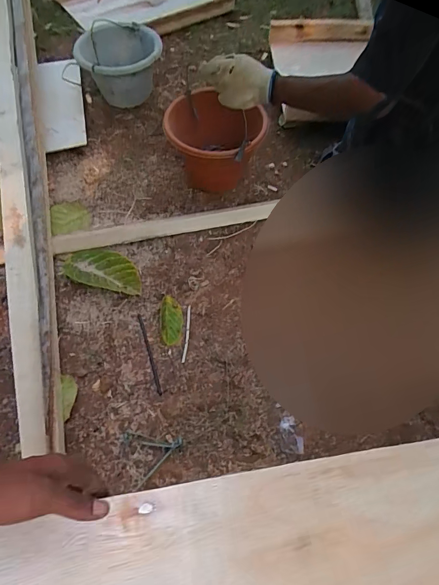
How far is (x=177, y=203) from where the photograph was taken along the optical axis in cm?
104.3

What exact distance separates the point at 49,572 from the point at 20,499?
9.7 centimetres

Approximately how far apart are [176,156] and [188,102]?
7.82 inches

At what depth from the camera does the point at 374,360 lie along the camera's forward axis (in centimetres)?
86.3

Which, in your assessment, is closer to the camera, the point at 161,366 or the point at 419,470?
the point at 419,470

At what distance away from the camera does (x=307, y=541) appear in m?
0.465

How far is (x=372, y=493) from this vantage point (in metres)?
0.527

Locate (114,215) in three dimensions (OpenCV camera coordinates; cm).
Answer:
(-27.7, -20.2, 101.3)

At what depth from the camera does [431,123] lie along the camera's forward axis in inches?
27.02

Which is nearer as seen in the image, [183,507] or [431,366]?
[183,507]

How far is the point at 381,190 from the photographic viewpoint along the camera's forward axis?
0.806 m

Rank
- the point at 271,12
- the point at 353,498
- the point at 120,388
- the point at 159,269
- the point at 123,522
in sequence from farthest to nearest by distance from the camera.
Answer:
1. the point at 271,12
2. the point at 159,269
3. the point at 120,388
4. the point at 353,498
5. the point at 123,522

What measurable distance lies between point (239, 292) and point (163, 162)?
493 mm

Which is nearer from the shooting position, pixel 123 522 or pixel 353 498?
pixel 123 522

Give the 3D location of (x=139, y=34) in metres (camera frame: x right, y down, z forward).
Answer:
(-0.270, -0.867, 1.294)

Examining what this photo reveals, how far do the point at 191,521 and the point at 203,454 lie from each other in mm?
326

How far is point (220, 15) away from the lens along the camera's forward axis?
61.41 inches

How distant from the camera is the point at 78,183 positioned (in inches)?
42.27

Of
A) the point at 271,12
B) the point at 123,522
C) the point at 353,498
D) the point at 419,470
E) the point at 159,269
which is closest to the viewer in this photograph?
the point at 123,522

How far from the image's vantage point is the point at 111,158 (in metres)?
1.131

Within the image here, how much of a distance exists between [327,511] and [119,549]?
0.854 ft

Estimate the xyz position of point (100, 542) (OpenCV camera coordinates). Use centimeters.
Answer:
(-11.9, 24.9, 38.4)

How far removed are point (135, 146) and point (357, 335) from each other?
2.719 feet
